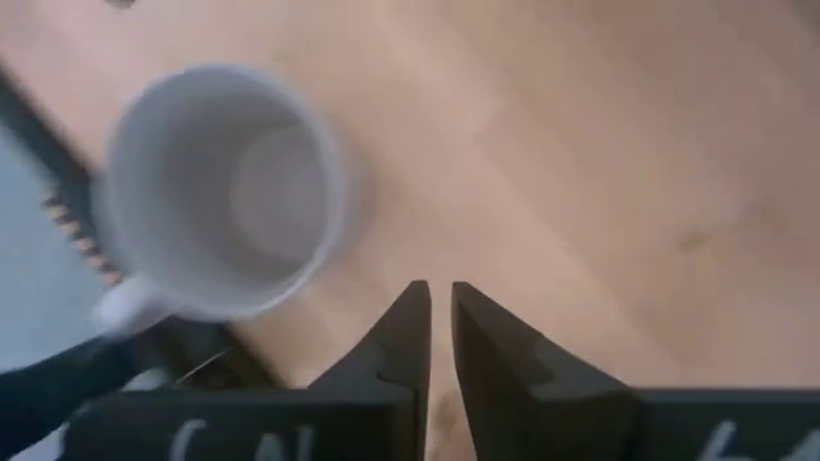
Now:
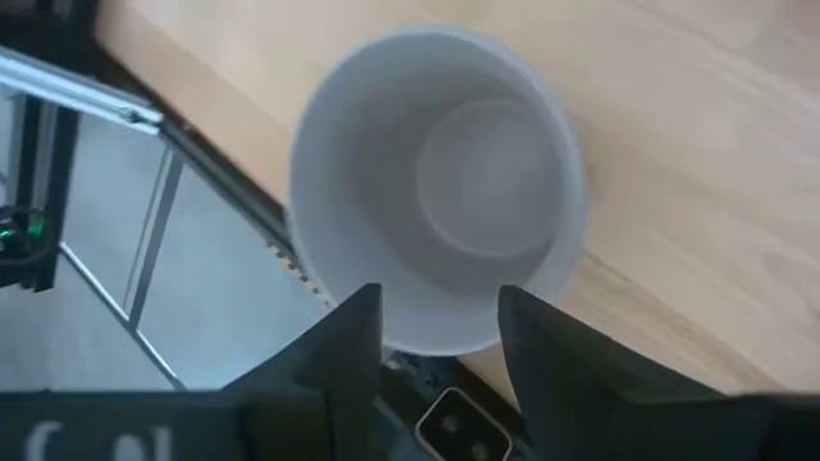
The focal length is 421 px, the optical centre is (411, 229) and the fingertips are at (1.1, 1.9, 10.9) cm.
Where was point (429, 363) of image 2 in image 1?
[203, 329]
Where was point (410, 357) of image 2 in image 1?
[183, 322]
